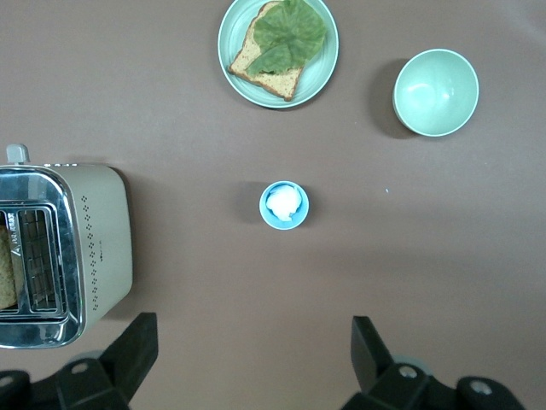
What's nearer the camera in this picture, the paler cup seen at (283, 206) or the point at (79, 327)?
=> The point at (79, 327) is in front.
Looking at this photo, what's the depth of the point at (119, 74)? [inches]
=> Roughly 22.6 in from the viewpoint.
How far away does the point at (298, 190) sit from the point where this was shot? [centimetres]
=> Its depth is about 55.7 cm.
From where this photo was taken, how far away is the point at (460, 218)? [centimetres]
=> Approximately 60.6 cm.
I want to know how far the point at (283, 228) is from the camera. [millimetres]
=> Estimated at 550 mm.
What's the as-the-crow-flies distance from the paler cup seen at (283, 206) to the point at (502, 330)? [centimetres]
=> approx 49.5 cm
